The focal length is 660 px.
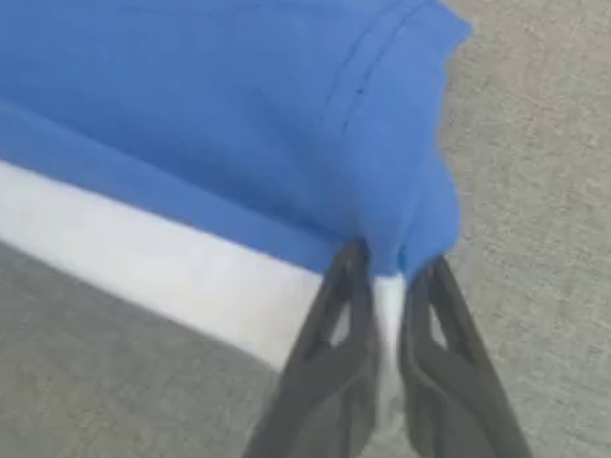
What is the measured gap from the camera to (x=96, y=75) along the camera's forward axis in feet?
0.57

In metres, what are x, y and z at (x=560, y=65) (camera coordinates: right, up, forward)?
(0.083, 0.052, 0.204)

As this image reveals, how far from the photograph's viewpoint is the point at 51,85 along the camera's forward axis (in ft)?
0.58

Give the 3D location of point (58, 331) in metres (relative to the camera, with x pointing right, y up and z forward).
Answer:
(-0.059, -0.025, 0.169)

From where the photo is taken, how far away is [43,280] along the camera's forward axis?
174 mm

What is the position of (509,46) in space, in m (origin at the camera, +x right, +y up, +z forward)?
(0.067, 0.059, 0.207)

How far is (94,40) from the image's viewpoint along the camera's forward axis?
0.591 ft

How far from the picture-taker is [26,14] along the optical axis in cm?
19.4

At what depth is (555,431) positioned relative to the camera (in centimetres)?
15.9

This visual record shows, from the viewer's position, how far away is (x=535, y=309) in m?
0.17

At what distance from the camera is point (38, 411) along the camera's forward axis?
162mm

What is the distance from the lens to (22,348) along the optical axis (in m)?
0.17
